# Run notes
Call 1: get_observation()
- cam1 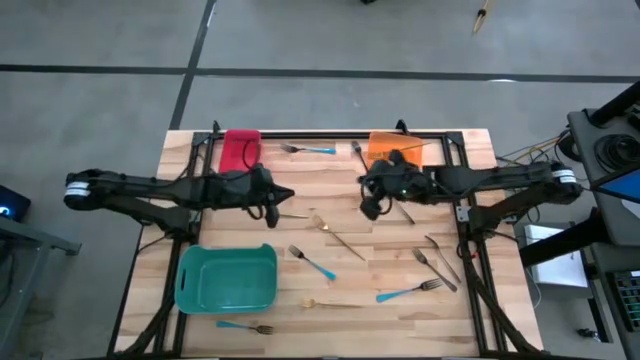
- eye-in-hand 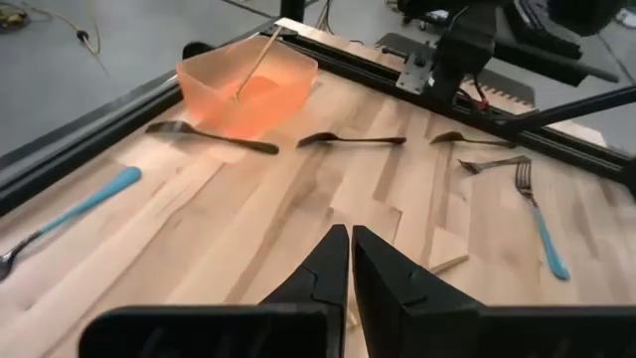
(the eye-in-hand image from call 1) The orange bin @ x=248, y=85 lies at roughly 53 cm from the camera.
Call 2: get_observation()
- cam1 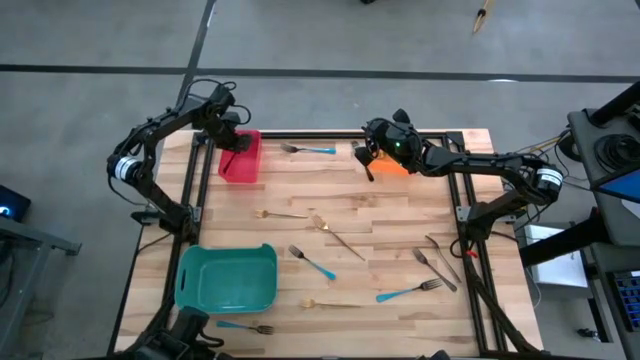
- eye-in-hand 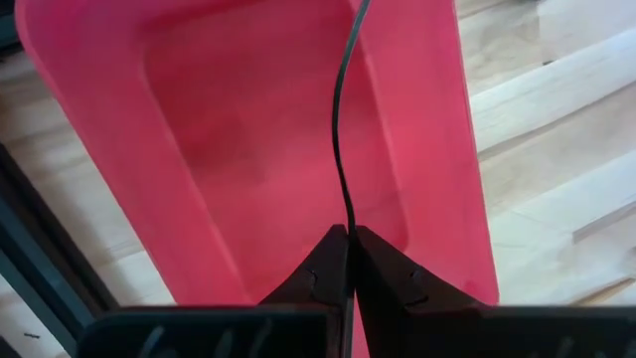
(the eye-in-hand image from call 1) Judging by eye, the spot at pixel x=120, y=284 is 28 cm from the camera.
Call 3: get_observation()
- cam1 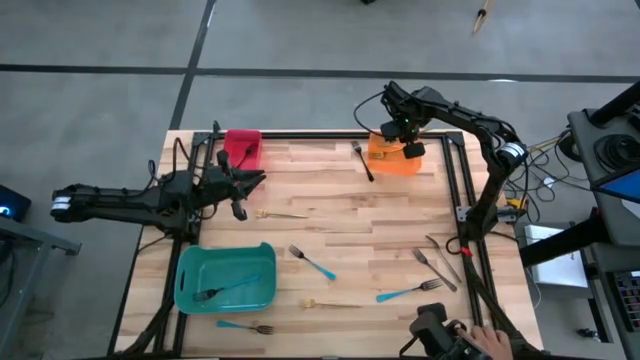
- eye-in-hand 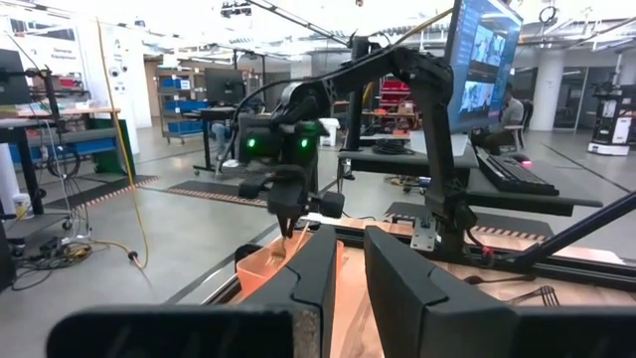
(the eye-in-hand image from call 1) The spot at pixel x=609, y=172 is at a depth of 56 cm.
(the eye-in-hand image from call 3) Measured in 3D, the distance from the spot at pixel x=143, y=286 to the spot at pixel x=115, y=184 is 261 cm.
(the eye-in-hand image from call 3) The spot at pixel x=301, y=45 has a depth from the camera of 557 cm.
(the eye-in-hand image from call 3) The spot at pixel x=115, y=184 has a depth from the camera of 409 cm.
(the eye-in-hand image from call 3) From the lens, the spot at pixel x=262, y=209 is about 339 cm away.
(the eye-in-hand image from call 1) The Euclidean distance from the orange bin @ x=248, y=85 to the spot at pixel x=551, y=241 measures 50 cm.
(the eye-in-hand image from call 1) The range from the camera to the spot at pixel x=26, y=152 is 138 cm.
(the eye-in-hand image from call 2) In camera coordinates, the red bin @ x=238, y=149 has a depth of 17 cm.
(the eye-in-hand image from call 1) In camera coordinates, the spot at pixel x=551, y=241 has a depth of 43 cm.
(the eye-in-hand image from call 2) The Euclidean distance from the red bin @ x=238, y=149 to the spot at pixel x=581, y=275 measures 29 cm.
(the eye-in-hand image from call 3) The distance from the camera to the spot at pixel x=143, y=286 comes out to 204 cm.
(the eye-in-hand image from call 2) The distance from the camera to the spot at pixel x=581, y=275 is 26 cm.
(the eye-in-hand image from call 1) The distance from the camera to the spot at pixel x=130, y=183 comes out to 36 cm.
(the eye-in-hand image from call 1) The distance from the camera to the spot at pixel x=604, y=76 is 77 cm.
